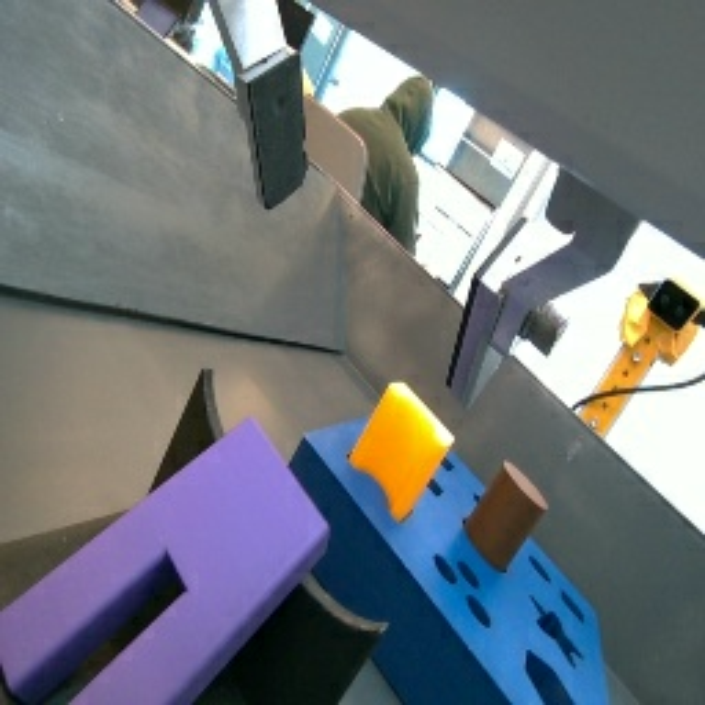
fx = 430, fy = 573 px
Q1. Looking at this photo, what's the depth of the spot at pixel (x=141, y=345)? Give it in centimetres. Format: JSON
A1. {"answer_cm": 33.5}

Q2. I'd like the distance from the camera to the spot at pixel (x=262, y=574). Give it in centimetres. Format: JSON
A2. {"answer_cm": 15.3}

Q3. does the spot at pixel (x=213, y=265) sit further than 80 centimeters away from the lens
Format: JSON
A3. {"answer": false}

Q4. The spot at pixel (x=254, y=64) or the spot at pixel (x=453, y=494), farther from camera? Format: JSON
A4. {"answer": "spot at pixel (x=453, y=494)"}

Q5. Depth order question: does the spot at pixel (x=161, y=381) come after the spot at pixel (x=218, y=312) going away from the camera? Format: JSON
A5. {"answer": false}

